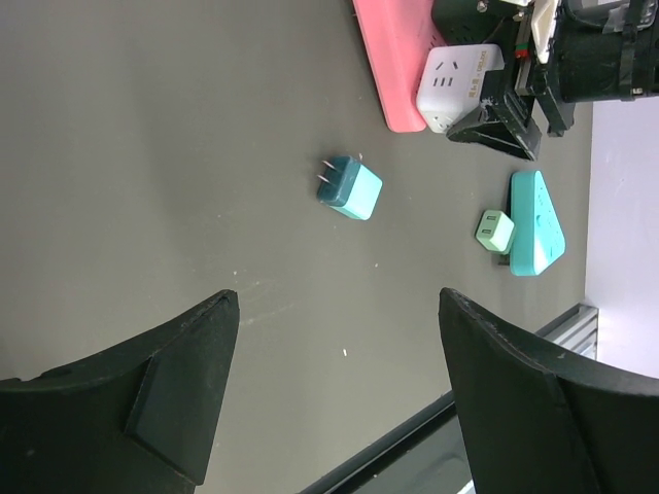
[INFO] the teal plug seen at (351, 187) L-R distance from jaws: right 0.011m
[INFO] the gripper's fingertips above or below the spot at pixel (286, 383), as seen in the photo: above
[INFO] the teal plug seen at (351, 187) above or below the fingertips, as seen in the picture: above
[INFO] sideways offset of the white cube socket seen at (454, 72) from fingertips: right 0.093m
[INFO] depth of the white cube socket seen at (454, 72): 0.322m
